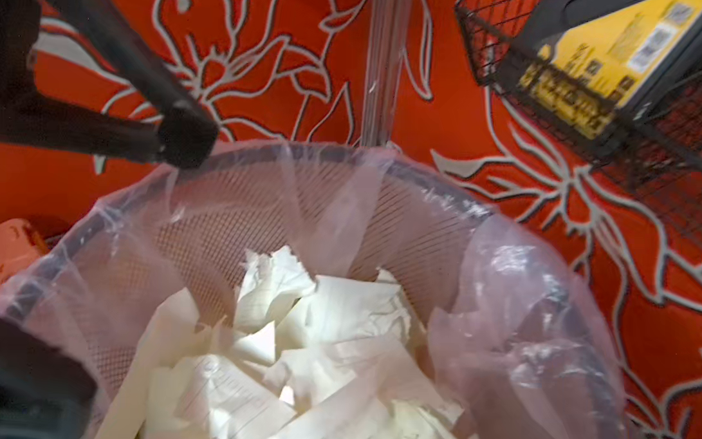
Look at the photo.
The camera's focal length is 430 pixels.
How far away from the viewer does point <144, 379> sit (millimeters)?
226
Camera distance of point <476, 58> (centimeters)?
29
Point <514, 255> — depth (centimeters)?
20
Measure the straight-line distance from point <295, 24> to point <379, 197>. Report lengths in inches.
15
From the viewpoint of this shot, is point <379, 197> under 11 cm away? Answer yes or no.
no
